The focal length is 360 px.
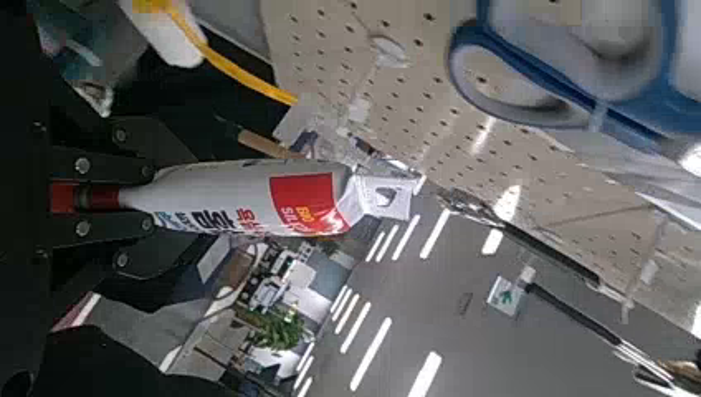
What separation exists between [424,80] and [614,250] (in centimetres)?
31.7

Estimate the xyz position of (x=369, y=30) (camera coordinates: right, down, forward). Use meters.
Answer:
(0.014, -0.142, 0.294)

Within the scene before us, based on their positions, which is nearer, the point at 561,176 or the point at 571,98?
the point at 571,98

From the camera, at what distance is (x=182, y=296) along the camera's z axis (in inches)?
59.48

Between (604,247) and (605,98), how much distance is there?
0.39 metres

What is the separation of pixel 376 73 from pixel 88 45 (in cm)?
44.3

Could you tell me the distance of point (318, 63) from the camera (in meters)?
0.39

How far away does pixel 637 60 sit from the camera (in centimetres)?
10.7

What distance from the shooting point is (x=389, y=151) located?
50.3 cm

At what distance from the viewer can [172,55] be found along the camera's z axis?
314 millimetres

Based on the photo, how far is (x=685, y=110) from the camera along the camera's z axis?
11.5cm

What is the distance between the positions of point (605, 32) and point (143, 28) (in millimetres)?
305

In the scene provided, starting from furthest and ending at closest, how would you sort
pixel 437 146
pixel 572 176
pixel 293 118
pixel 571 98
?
pixel 437 146 → pixel 572 176 → pixel 293 118 → pixel 571 98

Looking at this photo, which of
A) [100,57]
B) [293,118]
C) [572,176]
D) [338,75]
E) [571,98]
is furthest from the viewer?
[100,57]

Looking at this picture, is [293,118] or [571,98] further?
[293,118]

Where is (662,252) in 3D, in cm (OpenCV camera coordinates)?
(31.6, 5.1, 36.4)

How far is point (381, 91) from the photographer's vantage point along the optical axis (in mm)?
371

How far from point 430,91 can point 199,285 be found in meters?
1.61

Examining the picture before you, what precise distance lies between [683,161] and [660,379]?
51.3 centimetres

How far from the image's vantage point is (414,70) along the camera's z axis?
1.020ft

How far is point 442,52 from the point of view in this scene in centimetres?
27.2

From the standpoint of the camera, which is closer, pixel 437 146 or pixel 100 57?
pixel 437 146

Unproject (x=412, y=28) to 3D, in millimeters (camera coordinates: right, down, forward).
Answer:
(45, -130, 268)
